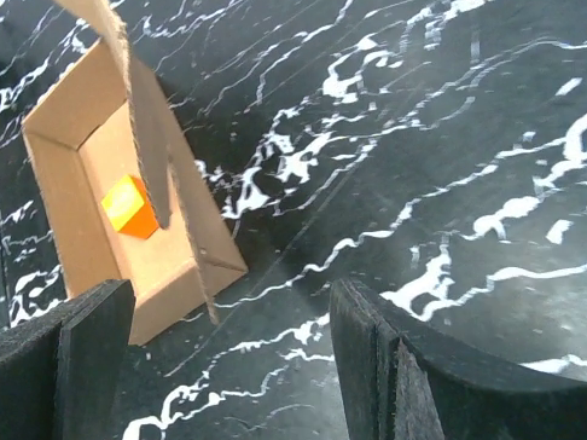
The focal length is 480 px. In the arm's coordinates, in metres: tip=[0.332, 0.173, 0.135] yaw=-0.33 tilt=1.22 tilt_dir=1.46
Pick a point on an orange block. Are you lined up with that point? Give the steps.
Orange block: pixel (127, 207)
Spot straight below the gripper: (346, 322)
Gap right in the image ~ -0.130 m
Gap up in the image ~ 0.077 m
Image right, in the arm's axes = (cos(yaw), sin(yaw)) = (cos(-0.33), sin(-0.33)) = (0.946, -0.324)
Image up, in the arm's axes = (-sin(yaw), cos(yaw)) = (0.324, 0.946)
Move = gap right * image right + gap up * image up = -0.130 * (0.946, -0.324) + 0.077 * (0.324, 0.946) = (-0.098, 0.115) m
Target = tip + move = (0.332, 0.173) + (-0.098, 0.115) = (0.234, 0.288) m
Length of the move = sqrt((-0.098)**2 + 0.115**2) = 0.151 m
Lined up (within 0.02 m)? 0.151 >= 0.02, so no
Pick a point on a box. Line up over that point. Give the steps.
Box: pixel (79, 139)
Spot straight below the gripper: (346, 322)
Gap right in the image ~ -0.207 m
Gap up in the image ~ 0.154 m
Image right, in the arm's axes = (cos(yaw), sin(yaw)) = (cos(-0.33), sin(-0.33)) = (0.946, -0.324)
Image up, in the arm's axes = (-sin(yaw), cos(yaw)) = (0.324, 0.946)
Move = gap right * image right + gap up * image up = -0.207 * (0.946, -0.324) + 0.154 * (0.324, 0.946) = (-0.146, 0.213) m
Target = tip + move = (0.332, 0.173) + (-0.146, 0.213) = (0.186, 0.386) m
Length of the move = sqrt((-0.146)**2 + 0.213**2) = 0.258 m
Lined up before moving (within 0.02 m)? 0.258 >= 0.02, so no
